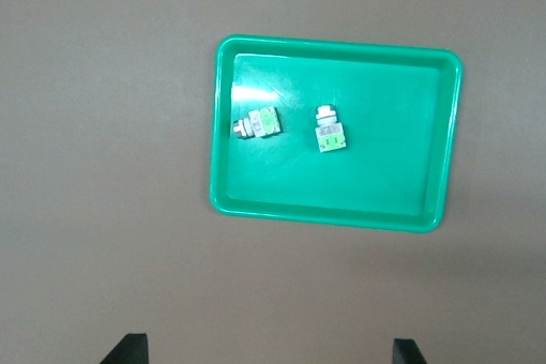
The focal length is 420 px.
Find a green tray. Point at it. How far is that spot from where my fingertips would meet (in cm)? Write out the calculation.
Where the fingertips would meet: at (270, 362), depth ≈ 16.4 cm
Green tray: at (394, 94), depth ≈ 58.8 cm
Forward = object depth - fingertip depth = 58.8 - 16.4 = 42.4 cm
Right of the fingertips ≈ 14.9 cm
Down from the fingertips ≈ -22.0 cm
Distance = sqrt(forward^2 + right^2 + down^2) = sqrt(42.4^2 + 14.9^2 + (-22.0)^2) = 50.0 cm
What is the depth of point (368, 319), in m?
0.65
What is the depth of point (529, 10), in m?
0.56
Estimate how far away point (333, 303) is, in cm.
65.1
